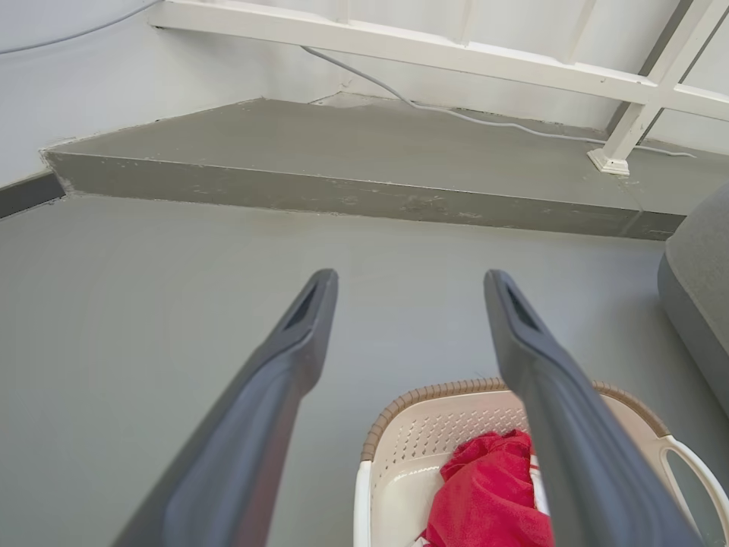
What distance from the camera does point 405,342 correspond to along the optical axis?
0.50 meters

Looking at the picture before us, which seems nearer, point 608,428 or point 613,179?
point 608,428

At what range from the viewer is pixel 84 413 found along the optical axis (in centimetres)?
40.2

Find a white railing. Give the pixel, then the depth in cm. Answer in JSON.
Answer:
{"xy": [443, 54], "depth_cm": 55.6}

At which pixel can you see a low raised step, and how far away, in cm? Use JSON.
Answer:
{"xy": [367, 145], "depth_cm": 65.7}

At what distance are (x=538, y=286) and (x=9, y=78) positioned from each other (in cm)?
77.9

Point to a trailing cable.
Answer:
[486,123]

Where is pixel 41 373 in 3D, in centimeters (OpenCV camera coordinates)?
(-35.3, 10.9, 42.2)

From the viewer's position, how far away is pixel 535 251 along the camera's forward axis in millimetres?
635

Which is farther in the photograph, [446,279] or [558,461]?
[446,279]

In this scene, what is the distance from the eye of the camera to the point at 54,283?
19.45 inches

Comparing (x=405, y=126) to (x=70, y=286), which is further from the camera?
(x=405, y=126)

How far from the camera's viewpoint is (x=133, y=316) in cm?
47.8

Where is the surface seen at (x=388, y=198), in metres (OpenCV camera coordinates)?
(0.040, -0.126, 0.614)

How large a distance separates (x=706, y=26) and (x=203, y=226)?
2.840ft

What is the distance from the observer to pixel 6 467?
1.185 ft

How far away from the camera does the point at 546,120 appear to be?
2.765 ft

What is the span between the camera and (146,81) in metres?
0.57

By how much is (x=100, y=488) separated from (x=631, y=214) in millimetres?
859

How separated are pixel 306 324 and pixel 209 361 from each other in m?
0.41
